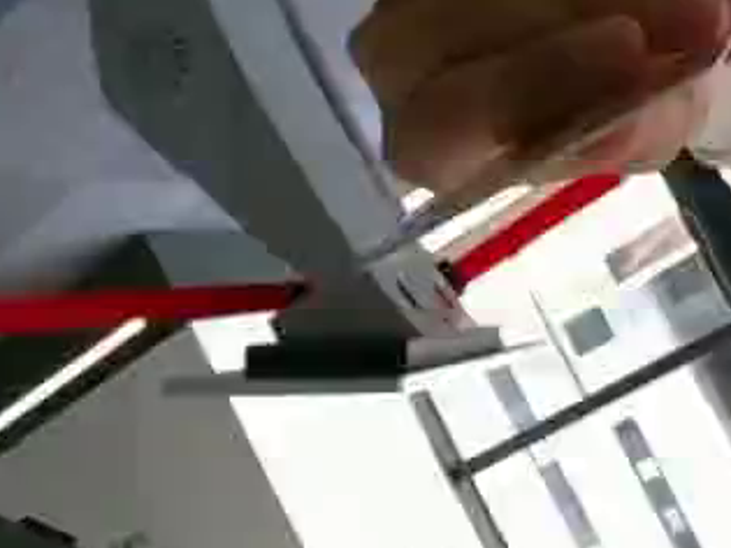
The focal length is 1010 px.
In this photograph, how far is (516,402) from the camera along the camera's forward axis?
12.855 feet

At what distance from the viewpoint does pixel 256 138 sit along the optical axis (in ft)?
4.240

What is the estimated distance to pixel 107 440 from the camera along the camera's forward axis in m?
2.998

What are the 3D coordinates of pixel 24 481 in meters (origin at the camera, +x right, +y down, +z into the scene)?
(-0.977, 0.620, 3.135)

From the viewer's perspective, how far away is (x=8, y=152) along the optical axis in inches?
96.45

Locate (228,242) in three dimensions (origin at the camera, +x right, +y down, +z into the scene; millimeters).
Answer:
(-417, -90, 3409)

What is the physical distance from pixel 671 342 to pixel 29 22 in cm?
239.1

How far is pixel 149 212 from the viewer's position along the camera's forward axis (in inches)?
119.87

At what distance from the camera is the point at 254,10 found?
1415mm

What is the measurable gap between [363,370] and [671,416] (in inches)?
105.05

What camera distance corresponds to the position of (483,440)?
3978mm

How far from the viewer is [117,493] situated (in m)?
2.976

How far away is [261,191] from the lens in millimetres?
1292

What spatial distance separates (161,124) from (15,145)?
1.189 m

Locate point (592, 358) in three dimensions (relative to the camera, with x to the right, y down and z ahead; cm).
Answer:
(86.8, 32.0, 374.8)
